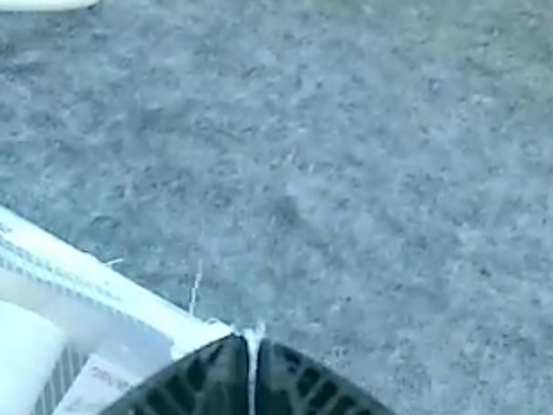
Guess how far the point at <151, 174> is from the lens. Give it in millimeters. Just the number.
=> 217
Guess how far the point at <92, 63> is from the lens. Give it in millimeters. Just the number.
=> 236
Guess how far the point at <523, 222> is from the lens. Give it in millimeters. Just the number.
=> 216
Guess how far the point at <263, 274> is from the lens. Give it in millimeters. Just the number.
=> 204
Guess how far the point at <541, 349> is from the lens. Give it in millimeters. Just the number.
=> 197
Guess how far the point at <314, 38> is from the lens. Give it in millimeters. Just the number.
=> 247
